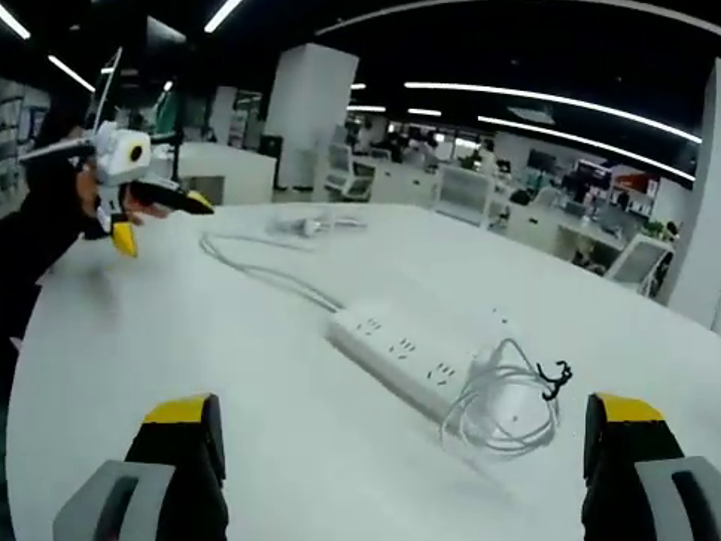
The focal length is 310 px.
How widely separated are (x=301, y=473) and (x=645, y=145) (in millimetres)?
5927

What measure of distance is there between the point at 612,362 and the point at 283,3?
459.1 cm

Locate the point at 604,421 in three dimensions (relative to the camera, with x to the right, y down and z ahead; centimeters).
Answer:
(7.5, 4.9, 6.9)

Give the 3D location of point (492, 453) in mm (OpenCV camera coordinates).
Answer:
(100, 149, 206)

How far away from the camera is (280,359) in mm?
288

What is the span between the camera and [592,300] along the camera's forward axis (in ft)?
1.764

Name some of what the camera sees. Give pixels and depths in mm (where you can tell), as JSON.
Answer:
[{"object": "white desk", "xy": [265, 392], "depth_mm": 246}, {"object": "black tie", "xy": [557, 382]}, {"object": "white power strip", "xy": [399, 352], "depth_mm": 282}]

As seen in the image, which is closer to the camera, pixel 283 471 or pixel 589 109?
pixel 283 471

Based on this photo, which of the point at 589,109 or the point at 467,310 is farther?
the point at 589,109

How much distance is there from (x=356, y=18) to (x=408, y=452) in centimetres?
430.6

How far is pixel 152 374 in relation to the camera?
9.00 inches

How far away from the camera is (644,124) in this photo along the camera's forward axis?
2893 mm

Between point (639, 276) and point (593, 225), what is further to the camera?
point (593, 225)

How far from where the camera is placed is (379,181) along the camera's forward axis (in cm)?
318.0

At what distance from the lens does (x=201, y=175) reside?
1925 mm

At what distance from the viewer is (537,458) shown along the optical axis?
196 millimetres

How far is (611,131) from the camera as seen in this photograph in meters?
3.558

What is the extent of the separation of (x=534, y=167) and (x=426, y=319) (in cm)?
507.7
